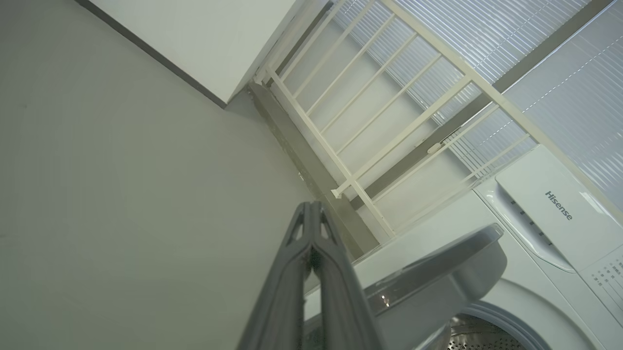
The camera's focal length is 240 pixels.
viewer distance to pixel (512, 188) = 14.4 inches.
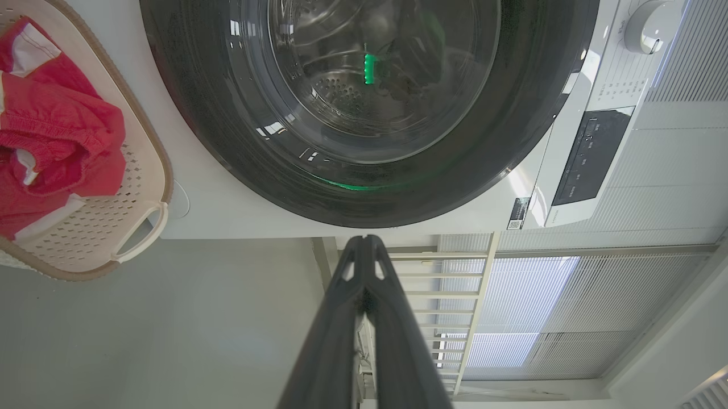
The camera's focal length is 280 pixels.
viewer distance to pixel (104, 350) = 19.1 inches.
